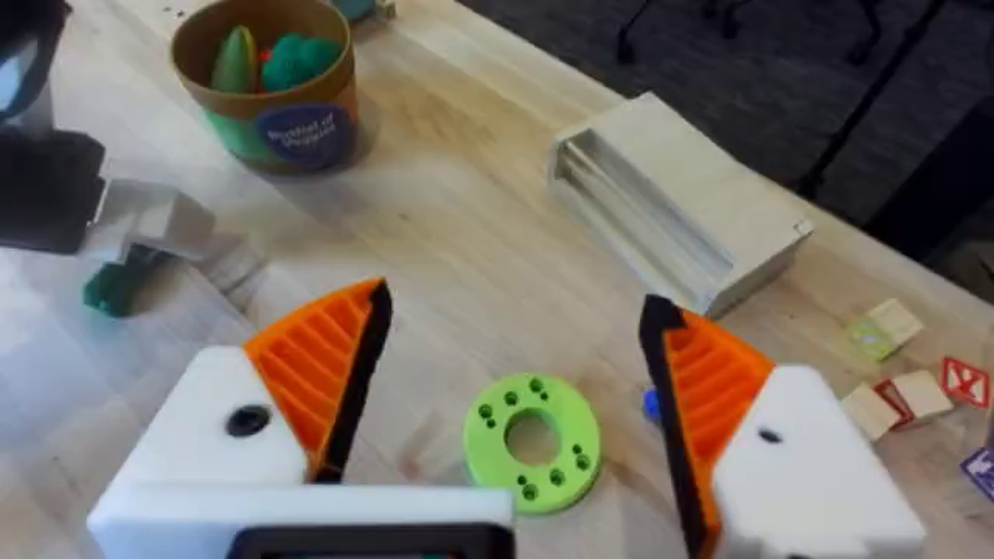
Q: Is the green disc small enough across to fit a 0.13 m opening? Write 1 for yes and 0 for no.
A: 1
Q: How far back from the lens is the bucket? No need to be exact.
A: 0.44 m
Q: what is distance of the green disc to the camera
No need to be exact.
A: 0.34 m
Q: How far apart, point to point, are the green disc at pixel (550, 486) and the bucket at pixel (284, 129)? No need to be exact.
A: 0.33 m
